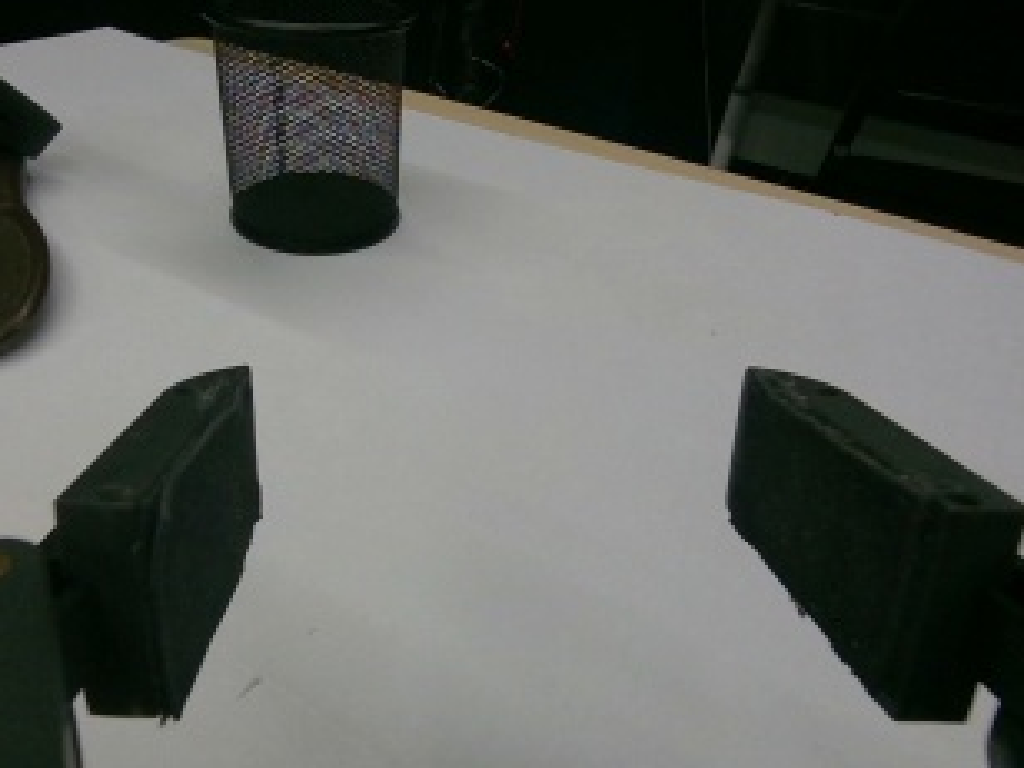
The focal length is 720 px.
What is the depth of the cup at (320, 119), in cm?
31.1
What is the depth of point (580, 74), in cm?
185.8
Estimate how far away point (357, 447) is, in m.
0.233
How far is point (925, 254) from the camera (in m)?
0.370
